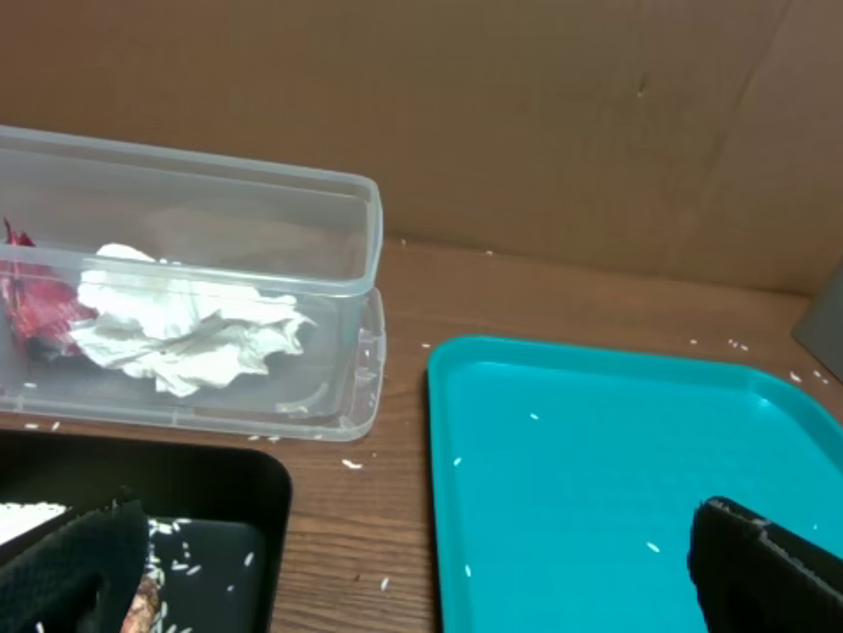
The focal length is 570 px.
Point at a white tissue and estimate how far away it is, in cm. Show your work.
Position in the image: (187, 333)
Endpoints: (85, 327), (300, 351)
Span in the image = √((300 − 85)² + (351 − 327)²) = 216 px
Real span ≈ 12.2 cm
Depth = focal length × real span ÷ span in the image = 570 × 12.2 ÷ 216 = 32.2 cm
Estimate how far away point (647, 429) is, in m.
0.39
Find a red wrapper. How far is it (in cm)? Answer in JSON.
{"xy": [43, 306], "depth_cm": 30.6}
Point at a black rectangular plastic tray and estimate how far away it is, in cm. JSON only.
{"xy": [215, 486], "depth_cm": 26.8}
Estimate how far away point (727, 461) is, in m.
0.38
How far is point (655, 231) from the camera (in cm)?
62.3
